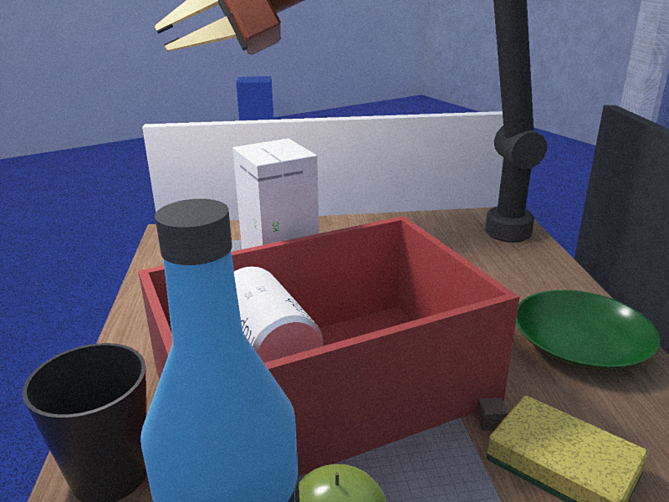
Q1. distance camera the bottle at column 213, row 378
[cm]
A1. That's 26.3 cm.

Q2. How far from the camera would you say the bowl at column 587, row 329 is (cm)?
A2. It's about 69.2 cm away.

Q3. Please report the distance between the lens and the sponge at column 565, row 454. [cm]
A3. 49.0 cm from the camera.

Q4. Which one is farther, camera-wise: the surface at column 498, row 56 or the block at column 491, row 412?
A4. The more distant is the surface at column 498, row 56.

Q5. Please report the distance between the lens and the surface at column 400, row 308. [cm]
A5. 72.8 cm, roughly.

